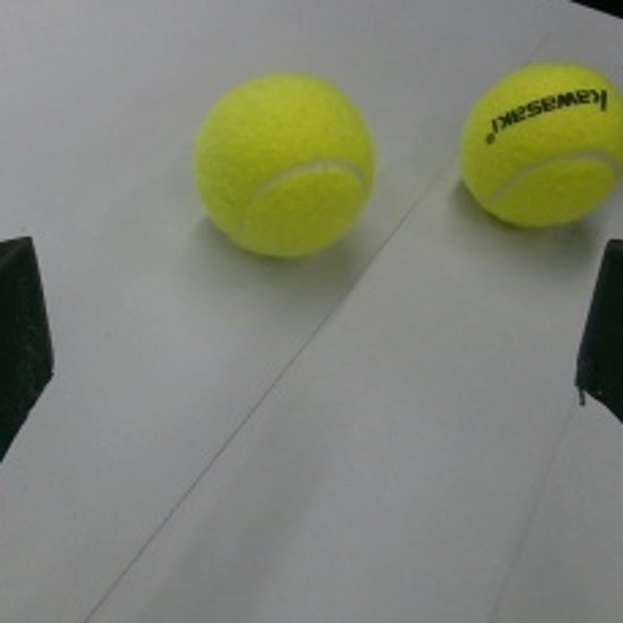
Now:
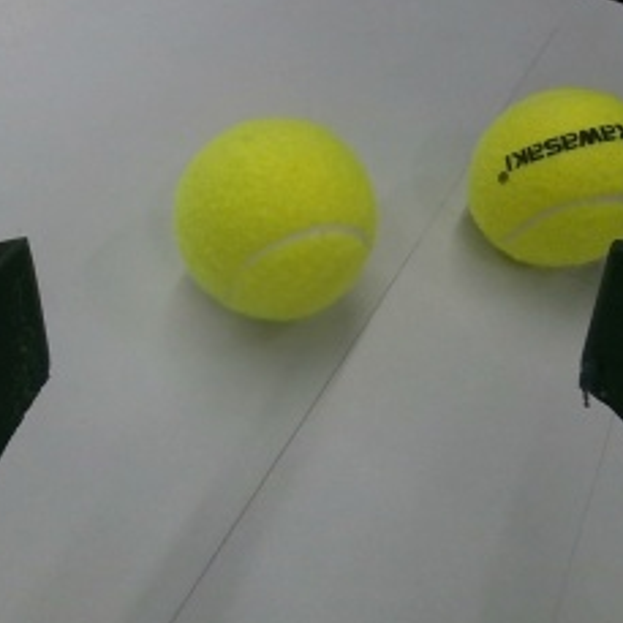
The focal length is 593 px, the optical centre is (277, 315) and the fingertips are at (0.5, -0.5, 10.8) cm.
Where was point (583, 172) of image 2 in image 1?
[561, 131]
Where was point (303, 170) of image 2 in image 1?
[309, 111]
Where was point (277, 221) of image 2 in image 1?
[285, 154]
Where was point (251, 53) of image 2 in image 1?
[266, 44]
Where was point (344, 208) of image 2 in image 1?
[344, 146]
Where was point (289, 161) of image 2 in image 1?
[297, 104]
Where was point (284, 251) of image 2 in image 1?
[290, 182]
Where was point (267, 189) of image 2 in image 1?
[277, 126]
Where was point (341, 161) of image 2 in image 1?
[343, 108]
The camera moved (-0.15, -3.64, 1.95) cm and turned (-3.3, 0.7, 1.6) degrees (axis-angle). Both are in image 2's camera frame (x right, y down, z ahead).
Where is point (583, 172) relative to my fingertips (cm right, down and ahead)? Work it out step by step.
In image 1: (561, 131)
Lens distortion: small
With the camera's turn undone = (561, 131) rotated by (3.3, -0.7, -1.6) degrees = (552, 86)
Shift in y = 86 - 172 = -86 px
Pixels from centre = 86 - 315 = -229 px
Depth = (focal length * move down - pixels from centre * move ahead) / shift = (593 * (-3.64) - (-229) * 1.95) / (-86) = (-2158.52 - (-446.55)) / (-86) = -1711.97 / (-86) = 19.9 cm
Right of the camera ≈ 10.4 cm
Down from the camera ≈ -4.9 cm
Offset = (right, down, depth) - fingertips = (10.4, -4.9, 19.9) - (0.5, -0.5, 10.8) = (9.9, -4.4, 9.1) cm
Would closing now pinch that exact spot? no
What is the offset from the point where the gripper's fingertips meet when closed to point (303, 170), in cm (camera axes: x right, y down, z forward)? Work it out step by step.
In image 1: (309, 111)
Lens distortion: small
With the camera's turn undone = (309, 111) rotated by (3.3, -0.7, -1.6) degrees = (296, 71)
Shift in y = 71 - 170 = -99 px
Pixels from centre = 71 - 315 = -244 px
Depth = (focal length * move down - pixels from centre * move ahead) / shift = (593 * (-3.64) - (-244) * 1.95) / (-99) = (-2158.52 - (-475.8)) / (-99) = -1682.72 / (-99) = 17.0 cm
Right of the camera = (x - centre x) * depth / focal length = (303 - 277) * 17.0 / 593 = 0.7 cm
Down from the camera = (y - centre y) * depth / focal length = (170 - 315) * 17.0 / 593 = -4.2 cm
Offset = (right, down, depth) - fingertips = (0.7, -4.2, 17.0) - (0.5, -0.5, 10.8) = (0.2, -3.7, 6.2) cm
Would closing now pinch that exact spot? no
